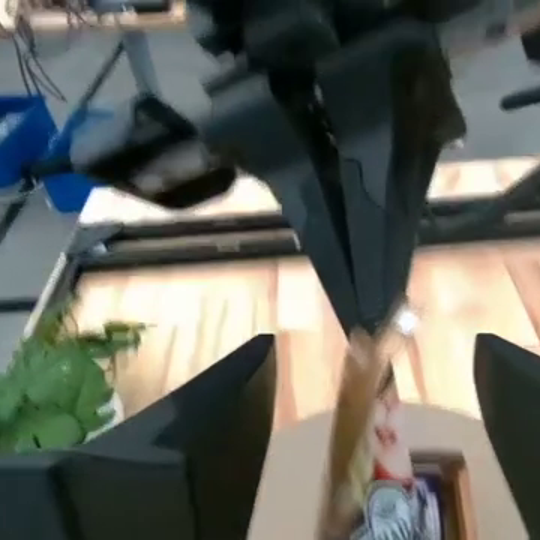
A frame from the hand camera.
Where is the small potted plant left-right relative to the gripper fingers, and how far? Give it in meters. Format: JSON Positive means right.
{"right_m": -0.222}
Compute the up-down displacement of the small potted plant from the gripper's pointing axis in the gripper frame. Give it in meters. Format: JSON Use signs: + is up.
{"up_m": -0.149}
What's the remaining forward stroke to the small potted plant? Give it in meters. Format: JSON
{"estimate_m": 0.191}
